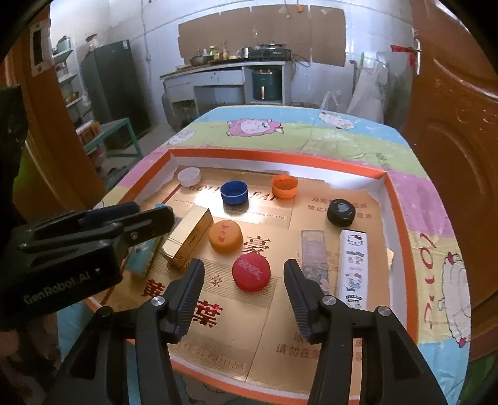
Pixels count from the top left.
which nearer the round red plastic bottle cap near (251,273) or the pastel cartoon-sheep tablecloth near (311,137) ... the round red plastic bottle cap
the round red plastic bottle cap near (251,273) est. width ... 30 mm
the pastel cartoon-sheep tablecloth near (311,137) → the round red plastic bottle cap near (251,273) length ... 279 mm
